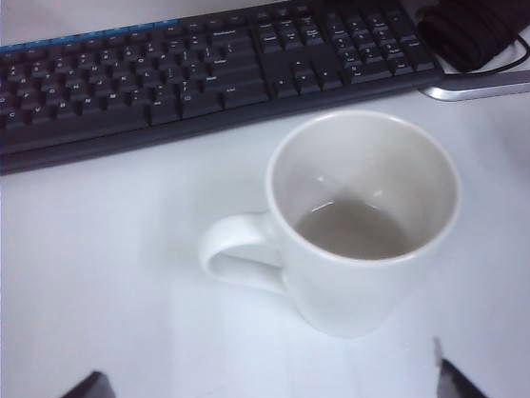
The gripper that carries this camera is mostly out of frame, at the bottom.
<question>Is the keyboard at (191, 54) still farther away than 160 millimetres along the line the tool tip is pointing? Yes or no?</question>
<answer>Yes.</answer>
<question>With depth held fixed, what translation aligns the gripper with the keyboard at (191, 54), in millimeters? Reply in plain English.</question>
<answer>Go 99 millimetres to the left and 12 millimetres up.</answer>
